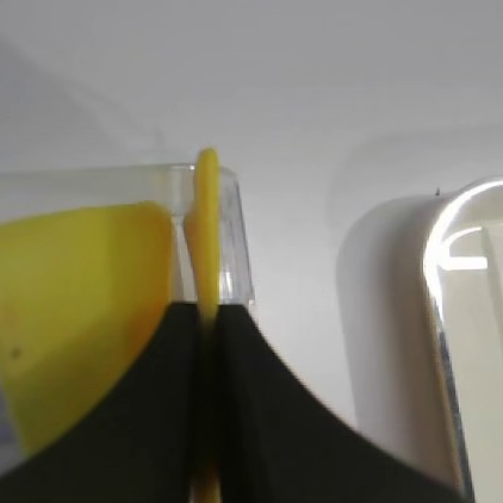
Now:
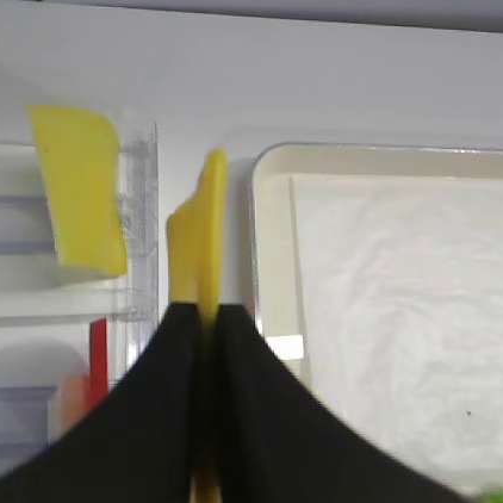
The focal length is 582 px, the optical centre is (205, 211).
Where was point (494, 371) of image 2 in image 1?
out of view
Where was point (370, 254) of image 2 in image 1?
out of view
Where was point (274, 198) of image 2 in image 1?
[462, 272]
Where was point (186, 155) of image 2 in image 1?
[291, 207]
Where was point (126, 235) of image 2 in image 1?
hidden
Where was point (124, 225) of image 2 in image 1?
hidden
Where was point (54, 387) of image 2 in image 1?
out of view
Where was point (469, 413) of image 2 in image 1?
out of view
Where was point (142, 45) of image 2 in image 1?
[187, 3]
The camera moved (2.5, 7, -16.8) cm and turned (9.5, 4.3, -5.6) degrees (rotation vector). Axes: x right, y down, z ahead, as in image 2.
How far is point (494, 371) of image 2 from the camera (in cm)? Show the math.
Match in image 1: out of view, so can't triangulate
Depth by eye ≈ 35.0 cm
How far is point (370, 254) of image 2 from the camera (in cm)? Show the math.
Match in image 1: out of view, so can't triangulate
Depth by eye ≈ 36.4 cm
